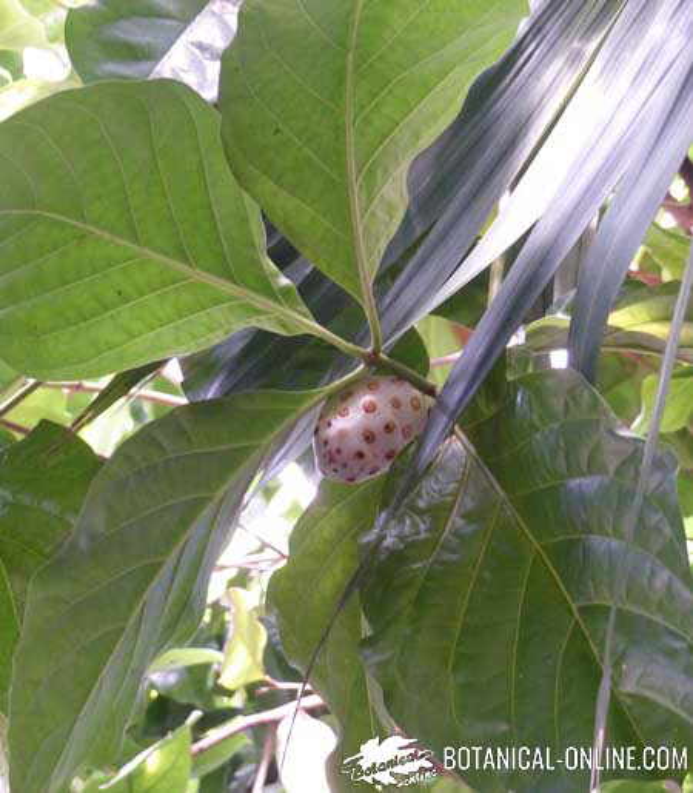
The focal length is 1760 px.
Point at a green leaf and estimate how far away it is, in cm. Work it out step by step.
Location: (321, 598)
Edge pixels: (324, 481), (342, 789)
Apparent size = sqrt((342 - 324)^2 + (789 - 481)^2) = 309 px
Physical size: about 16.2 cm
Distance = focal length * physical size / apparent size = 1760 * 16.2 / 309 = 92.3 cm
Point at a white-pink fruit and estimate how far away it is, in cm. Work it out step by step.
Location: (367, 427)
Edge pixels: (319, 468), (415, 388)
Apparent size = sqrt((415 - 319)^2 + (468 - 388)^2) = 125 px
Physical size: about 5.9 cm
Distance = focal length * physical size / apparent size = 1760 * 5.9 / 125 = 83.1 cm
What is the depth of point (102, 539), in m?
0.825
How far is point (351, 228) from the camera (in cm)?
79.7
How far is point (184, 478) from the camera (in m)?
0.826
